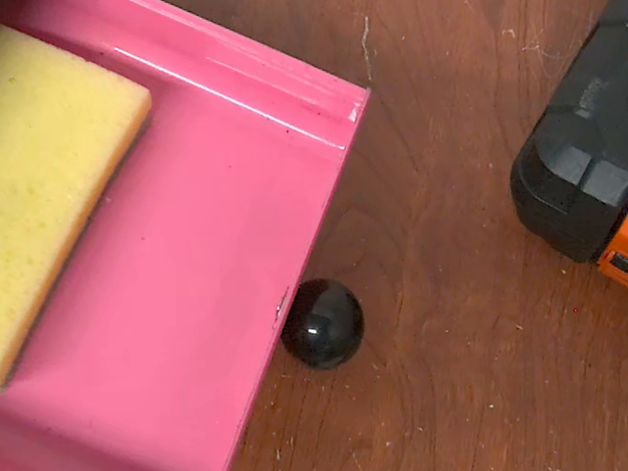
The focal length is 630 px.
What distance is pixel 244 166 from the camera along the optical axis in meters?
0.25

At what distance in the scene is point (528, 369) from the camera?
32.3cm

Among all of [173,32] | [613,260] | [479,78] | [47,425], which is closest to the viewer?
[47,425]

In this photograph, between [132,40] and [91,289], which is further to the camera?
[132,40]

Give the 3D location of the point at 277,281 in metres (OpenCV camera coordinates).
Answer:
(-0.014, 0.016, 0.240)

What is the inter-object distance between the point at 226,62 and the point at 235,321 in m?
0.10

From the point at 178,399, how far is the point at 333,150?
10.9cm

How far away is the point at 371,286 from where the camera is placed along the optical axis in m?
0.35

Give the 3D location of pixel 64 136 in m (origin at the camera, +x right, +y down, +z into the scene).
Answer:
(-0.090, -0.034, 0.232)

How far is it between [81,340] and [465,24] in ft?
1.04

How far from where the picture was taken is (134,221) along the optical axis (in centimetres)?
24.1

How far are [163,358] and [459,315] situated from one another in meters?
0.17

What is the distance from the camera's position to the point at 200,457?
218 millimetres

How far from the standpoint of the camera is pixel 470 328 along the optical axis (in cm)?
33.5

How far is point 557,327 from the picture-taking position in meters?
0.33

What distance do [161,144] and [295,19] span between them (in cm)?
22.1

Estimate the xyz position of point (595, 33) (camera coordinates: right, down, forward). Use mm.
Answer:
(144, -96, 313)

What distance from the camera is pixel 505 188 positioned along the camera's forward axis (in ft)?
1.20

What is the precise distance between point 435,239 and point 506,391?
86mm

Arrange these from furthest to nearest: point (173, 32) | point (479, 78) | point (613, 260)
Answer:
1. point (479, 78)
2. point (613, 260)
3. point (173, 32)

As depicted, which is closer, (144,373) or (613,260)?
(144,373)

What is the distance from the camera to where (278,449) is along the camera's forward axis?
321mm
